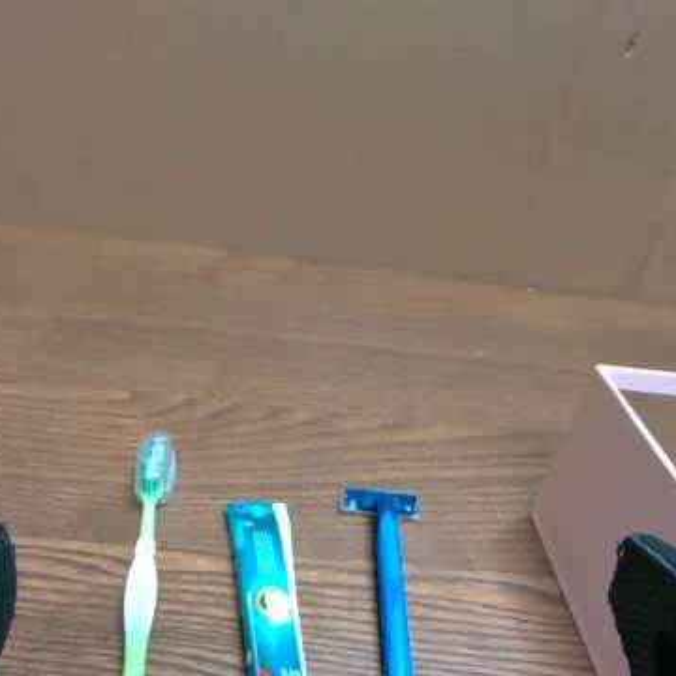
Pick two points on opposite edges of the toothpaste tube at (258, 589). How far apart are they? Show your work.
True size ≈ 2.4 cm
Opposite edges: (239, 592), (295, 586)
Size in the image = √((295 - 239)² + (592 - 586)²) = 56 px
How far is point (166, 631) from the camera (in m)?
0.257
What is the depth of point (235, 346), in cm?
45.7
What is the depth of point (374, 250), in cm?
61.4
